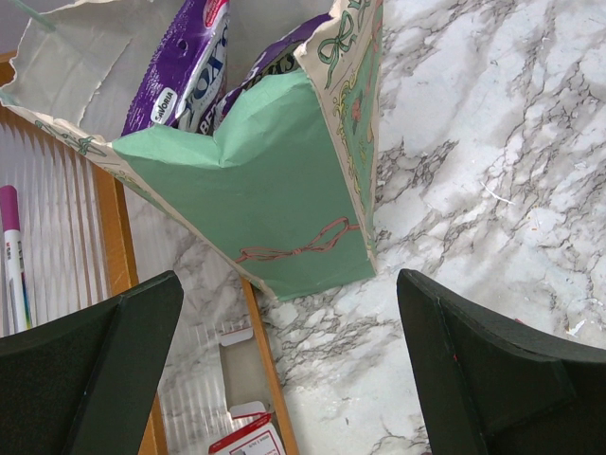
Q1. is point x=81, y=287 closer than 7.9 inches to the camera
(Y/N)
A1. N

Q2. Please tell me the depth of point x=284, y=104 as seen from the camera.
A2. 6.4 inches

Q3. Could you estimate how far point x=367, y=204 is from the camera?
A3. 11.4 inches

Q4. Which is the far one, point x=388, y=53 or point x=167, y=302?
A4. point x=388, y=53

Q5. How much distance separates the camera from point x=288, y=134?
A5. 6.8 inches

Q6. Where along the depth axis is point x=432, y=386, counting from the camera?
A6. 4.4 inches

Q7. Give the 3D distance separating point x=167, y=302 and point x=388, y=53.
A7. 16.5 inches

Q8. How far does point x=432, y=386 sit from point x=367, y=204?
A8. 7.5 inches

